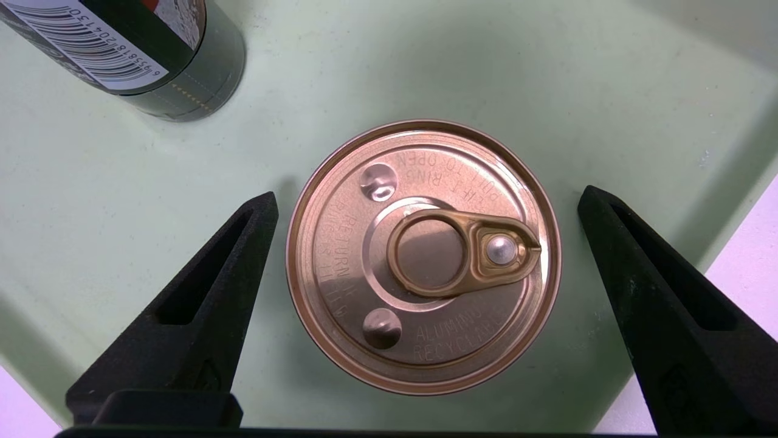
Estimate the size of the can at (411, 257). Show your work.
True span ≈ 7.2 cm
Endpoints: (286, 257), (561, 257)
Span in pixels = 561 − 286 = 275 px
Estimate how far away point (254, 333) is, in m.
0.13
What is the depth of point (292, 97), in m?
0.14
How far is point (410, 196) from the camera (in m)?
0.09
